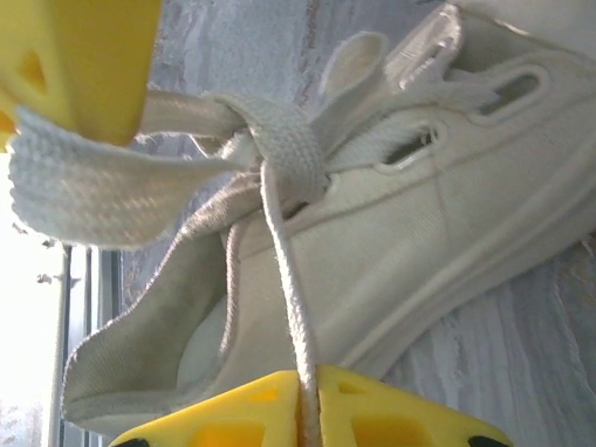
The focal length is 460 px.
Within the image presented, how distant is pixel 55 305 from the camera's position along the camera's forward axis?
365 mm

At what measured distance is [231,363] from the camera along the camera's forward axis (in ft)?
0.438

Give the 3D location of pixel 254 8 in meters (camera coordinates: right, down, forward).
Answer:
(-0.031, -0.154, 0.325)

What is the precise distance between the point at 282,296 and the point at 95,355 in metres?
0.075

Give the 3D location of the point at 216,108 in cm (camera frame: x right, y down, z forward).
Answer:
(-2.1, -2.9, 11.5)

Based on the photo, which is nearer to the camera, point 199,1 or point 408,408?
point 408,408

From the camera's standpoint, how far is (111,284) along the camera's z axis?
0.328 m

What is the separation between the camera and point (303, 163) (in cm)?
12.0

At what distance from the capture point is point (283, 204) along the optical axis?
0.129 m

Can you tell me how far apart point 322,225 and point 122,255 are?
241mm

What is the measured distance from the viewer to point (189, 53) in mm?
362

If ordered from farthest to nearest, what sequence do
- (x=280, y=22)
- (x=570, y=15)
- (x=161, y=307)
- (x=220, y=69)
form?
(x=220, y=69)
(x=280, y=22)
(x=161, y=307)
(x=570, y=15)

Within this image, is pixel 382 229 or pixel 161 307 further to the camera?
pixel 161 307

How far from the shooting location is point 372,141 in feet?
0.450

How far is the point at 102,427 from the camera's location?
0.145 m

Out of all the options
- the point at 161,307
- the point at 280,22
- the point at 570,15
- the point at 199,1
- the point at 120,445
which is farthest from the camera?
the point at 199,1

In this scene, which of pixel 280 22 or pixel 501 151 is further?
pixel 280 22

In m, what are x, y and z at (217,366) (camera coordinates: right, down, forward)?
(-0.024, 0.042, 0.135)

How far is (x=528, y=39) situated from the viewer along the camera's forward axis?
133 millimetres

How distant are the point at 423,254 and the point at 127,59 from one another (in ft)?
0.303

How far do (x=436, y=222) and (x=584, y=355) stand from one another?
0.224ft

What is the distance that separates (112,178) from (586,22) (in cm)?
13.0

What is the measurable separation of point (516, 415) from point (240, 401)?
0.115m
